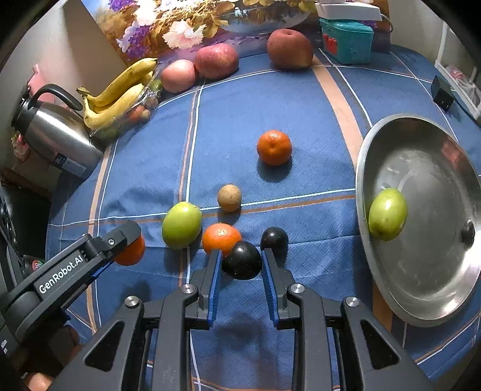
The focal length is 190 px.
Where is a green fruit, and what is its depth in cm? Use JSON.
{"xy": [388, 212], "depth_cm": 11.6}
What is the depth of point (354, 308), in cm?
6.1
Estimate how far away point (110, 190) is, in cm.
27.4
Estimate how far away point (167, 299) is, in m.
0.070
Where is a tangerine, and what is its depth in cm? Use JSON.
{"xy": [274, 147], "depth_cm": 17.2}
